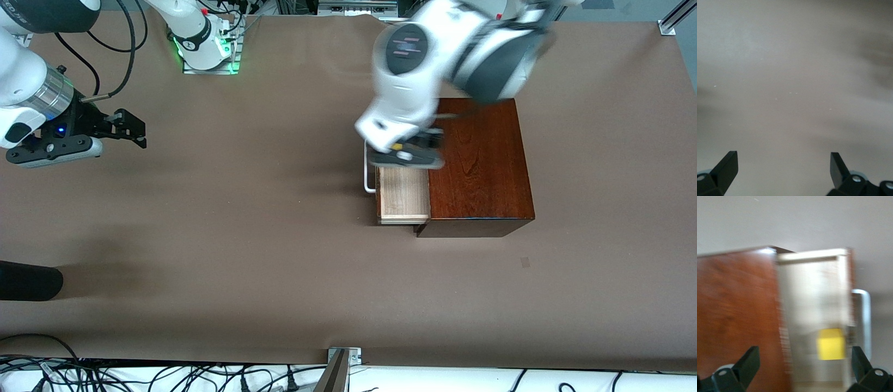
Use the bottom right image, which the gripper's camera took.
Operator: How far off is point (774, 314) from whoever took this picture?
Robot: Roughly 28.2 cm from the viewpoint.
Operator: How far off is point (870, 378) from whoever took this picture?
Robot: Roughly 9.4 cm from the viewpoint.
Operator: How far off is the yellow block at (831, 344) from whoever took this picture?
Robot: Roughly 28.2 cm from the viewpoint.
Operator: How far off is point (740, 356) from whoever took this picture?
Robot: Roughly 31.6 cm from the viewpoint.
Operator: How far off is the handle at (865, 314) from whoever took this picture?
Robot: Roughly 44.9 cm from the viewpoint.
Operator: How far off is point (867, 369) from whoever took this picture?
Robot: Roughly 10.7 cm from the viewpoint.
